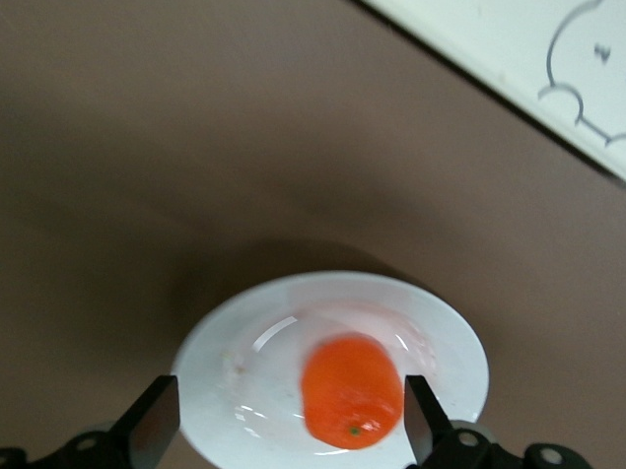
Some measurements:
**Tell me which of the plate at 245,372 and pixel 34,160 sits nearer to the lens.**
Pixel 34,160, it seems.

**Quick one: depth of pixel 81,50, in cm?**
It's 19.6 cm away.

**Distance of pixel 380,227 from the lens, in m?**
Maybe 0.247 m.

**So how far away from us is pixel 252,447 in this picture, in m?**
About 0.292 m from the camera.

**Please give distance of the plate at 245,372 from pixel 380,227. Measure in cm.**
About 14.4 cm, straight-line.

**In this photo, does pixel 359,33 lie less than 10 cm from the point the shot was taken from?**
no

